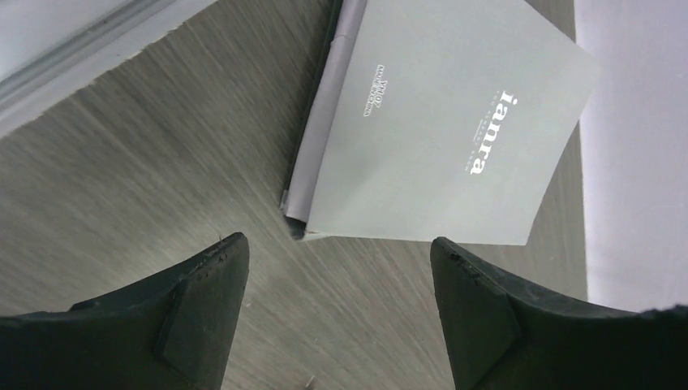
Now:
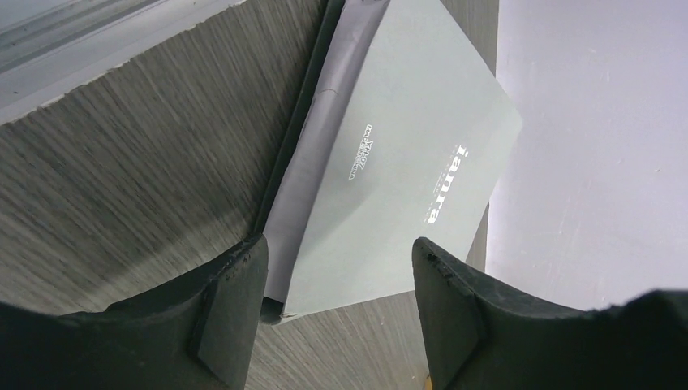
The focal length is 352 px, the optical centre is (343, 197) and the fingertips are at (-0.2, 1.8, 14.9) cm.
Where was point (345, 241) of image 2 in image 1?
[364, 172]
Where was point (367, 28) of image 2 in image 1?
out of view
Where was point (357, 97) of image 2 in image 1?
[362, 38]
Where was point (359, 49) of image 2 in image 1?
out of view
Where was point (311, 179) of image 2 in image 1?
[329, 115]
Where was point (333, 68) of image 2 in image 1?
[343, 16]
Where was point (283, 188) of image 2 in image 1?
[308, 126]
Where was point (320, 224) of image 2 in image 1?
[336, 153]
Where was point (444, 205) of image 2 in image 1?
[491, 157]
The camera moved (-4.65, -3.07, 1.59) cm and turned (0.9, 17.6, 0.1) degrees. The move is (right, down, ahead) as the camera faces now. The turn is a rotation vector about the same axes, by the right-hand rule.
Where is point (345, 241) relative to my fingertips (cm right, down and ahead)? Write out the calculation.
In image 1: (364, 172)
Lens distortion: small
With the camera's turn undone = (364, 172) rotated by (-0.9, -17.6, -0.1) degrees = (254, 177)
Disparity in x = 254 − 345 = -91 px
Pixels from centre = 254 − 343 = -89 px
Depth = (focal length × move right − pixels from centre × move ahead) ÷ disparity = (352 × (-4.65) − (-89) × 1.59) ÷ (-91) = (-1636.8 − (-141.51)) ÷ (-91) = -1495.29 ÷ (-91) = 16.4 cm
Right of the camera = (x − centre x) × depth ÷ focal length = (345 − 343) × 16.4 ÷ 352 = 0.1 cm
Down from the camera = (y − centre y) × depth ÷ focal length = (241 − 197) × 16.4 ÷ 352 = 2.0 cm
Offset = (right, down, depth) − fingertips = (0.1, 2.0, 16.4) − (-0.2, 1.8, 14.9) = (0.3, 0.2, 1.5) cm
Between the fingers? maybe
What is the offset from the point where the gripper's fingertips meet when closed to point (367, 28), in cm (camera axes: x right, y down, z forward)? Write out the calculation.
In image 1: out of view, so can't triangulate
Depth by eye ≈ 14.0 cm
Right of the camera = (x − centre x) × depth ÷ focal length = (367 − 343) × 14.0 ÷ 352 = 1.0 cm
Down from the camera = (y − centre y) × depth ÷ focal length = (28 − 197) × 14.0 ÷ 352 = -6.7 cm
Offset = (right, down, depth) − fingertips = (1.0, -6.7, 14.0) − (-0.2, 1.8, 14.9) = (1.2, -8.5, -0.9) cm
Between the fingers? no
